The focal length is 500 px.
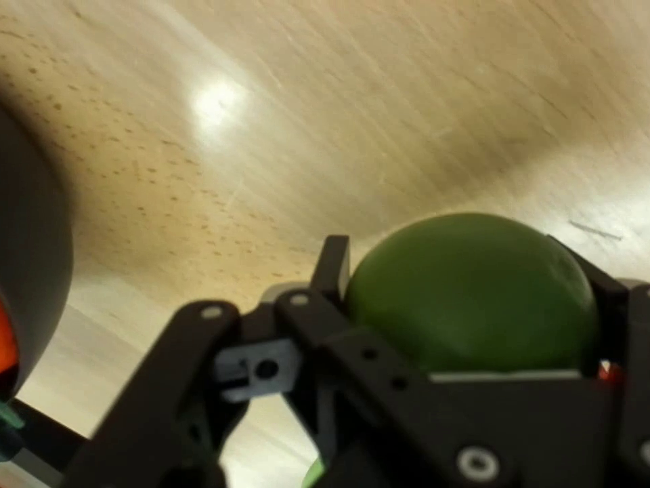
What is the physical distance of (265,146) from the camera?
0.585 ft

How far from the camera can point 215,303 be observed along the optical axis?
11.8cm

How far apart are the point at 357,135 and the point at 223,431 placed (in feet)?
0.33

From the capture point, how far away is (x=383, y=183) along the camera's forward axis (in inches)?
6.72

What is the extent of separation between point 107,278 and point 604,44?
0.734ft

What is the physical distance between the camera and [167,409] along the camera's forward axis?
8.7cm

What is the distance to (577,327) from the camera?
0.11 metres

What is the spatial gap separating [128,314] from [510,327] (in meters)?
0.20

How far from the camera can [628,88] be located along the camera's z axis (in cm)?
12.8

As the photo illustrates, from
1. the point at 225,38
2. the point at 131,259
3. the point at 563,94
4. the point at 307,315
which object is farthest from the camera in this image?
the point at 131,259

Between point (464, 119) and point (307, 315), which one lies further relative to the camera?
point (464, 119)

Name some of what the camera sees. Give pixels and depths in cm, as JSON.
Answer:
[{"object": "green pear", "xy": [473, 297], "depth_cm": 11.0}]

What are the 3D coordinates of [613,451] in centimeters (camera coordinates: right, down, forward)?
(4.2, 3.0, 6.9)

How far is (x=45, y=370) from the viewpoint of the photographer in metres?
0.31

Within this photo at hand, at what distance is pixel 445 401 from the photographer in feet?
0.25

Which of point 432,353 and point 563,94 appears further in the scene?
point 563,94

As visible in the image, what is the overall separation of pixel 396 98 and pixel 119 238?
141mm

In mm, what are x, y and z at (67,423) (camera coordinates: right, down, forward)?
(-166, 117, 338)
